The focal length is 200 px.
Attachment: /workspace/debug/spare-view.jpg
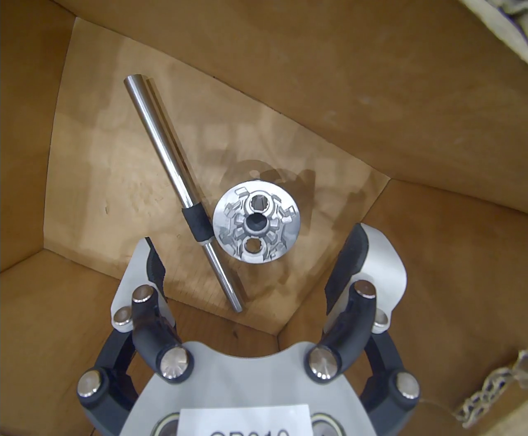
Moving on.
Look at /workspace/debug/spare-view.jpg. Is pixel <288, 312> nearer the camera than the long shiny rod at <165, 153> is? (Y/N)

N

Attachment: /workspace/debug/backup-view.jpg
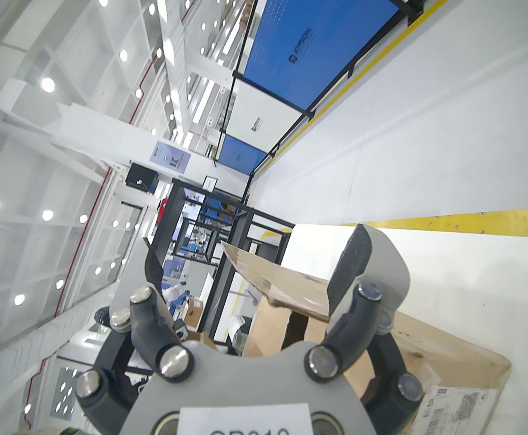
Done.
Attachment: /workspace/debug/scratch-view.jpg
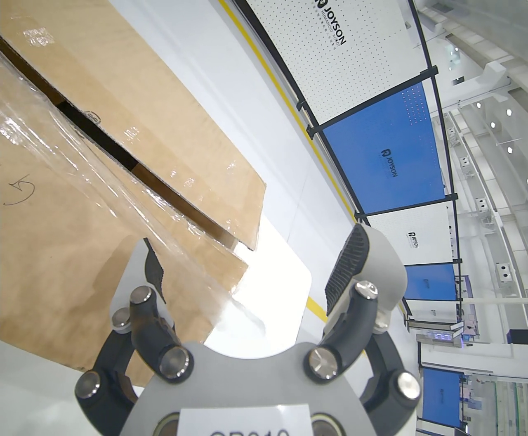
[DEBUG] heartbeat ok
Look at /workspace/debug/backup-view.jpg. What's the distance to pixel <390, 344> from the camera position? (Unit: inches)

2.8

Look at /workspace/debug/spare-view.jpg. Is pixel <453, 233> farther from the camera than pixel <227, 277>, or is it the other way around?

pixel <227, 277>

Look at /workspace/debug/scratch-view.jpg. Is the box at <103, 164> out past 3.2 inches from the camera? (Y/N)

Y

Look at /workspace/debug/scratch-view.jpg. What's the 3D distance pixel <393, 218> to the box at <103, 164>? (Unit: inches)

124.6

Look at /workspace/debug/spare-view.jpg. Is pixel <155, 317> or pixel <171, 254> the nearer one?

pixel <155, 317>

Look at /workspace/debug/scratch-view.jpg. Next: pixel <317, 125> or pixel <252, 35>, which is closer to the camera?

pixel <252, 35>

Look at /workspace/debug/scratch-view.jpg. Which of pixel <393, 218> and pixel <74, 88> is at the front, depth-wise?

pixel <74, 88>

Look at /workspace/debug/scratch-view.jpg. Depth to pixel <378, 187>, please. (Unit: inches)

94.5

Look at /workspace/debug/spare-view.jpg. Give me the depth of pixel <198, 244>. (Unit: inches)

7.7

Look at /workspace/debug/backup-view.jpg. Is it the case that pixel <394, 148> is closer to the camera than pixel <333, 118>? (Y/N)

Y

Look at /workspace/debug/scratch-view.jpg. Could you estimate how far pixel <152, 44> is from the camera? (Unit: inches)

40.4

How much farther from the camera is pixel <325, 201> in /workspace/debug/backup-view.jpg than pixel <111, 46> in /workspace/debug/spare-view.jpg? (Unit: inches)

61.6

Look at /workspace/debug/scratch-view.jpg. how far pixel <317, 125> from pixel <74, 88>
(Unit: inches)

92.6

